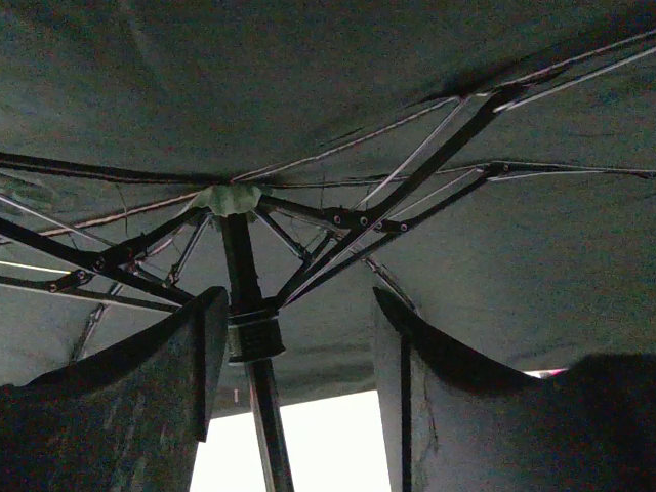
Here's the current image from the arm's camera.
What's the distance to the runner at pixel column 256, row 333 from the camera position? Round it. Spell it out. Six inches
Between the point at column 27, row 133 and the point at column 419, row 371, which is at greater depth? The point at column 27, row 133
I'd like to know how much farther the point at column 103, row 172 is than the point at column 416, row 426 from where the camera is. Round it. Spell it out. Three inches
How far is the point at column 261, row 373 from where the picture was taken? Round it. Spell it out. Six inches
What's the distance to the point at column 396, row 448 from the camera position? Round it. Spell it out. Four inches
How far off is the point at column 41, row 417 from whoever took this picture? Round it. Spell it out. Two inches
